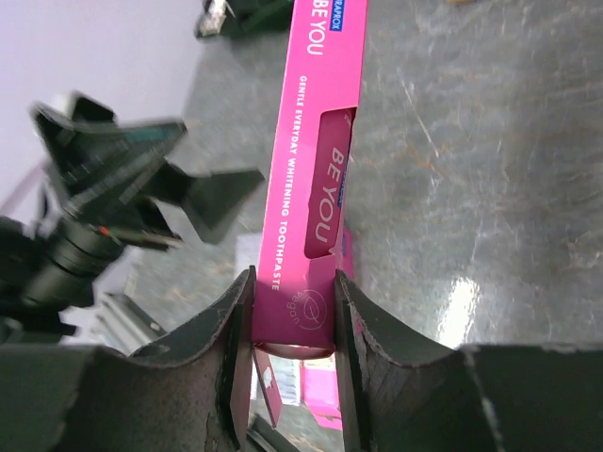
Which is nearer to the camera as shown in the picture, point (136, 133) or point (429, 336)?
point (136, 133)

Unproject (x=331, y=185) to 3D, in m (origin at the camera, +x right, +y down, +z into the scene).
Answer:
(0.012, -0.016, 0.143)

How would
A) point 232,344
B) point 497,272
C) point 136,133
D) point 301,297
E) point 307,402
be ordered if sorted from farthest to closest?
1. point 307,402
2. point 497,272
3. point 136,133
4. point 301,297
5. point 232,344

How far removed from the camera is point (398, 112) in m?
0.36

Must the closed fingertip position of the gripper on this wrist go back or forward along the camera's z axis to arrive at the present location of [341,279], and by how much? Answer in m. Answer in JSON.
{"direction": "back", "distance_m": 0.022}

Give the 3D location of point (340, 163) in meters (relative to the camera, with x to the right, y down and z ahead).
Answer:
(0.016, -0.025, 0.146)

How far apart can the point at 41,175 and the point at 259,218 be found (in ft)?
1.30

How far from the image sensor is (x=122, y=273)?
71.4 centimetres

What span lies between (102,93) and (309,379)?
580 mm

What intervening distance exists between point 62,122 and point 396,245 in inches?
10.85

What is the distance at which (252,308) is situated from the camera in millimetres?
101

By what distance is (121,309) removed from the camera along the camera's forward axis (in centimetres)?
65.8

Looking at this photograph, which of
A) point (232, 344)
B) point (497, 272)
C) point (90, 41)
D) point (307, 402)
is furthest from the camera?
point (90, 41)

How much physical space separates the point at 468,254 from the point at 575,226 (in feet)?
0.24

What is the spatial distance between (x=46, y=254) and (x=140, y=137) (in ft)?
0.45

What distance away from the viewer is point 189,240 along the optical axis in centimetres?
55.5

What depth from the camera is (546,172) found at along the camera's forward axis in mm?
266

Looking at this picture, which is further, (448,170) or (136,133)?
(448,170)

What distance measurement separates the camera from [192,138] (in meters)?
0.61

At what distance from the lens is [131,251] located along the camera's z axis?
70.8 centimetres

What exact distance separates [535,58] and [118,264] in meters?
0.71

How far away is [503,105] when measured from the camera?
0.970 feet

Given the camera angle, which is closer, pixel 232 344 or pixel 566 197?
pixel 232 344

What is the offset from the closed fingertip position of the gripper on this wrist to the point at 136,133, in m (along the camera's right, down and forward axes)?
(-0.100, -0.079, 0.078)

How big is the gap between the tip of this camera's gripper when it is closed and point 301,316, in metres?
0.03

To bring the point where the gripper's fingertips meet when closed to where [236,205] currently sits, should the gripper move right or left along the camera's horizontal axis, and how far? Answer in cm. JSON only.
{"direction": "left", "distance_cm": 5.0}

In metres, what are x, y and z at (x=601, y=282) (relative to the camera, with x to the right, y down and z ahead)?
(0.194, 0.036, 0.234)
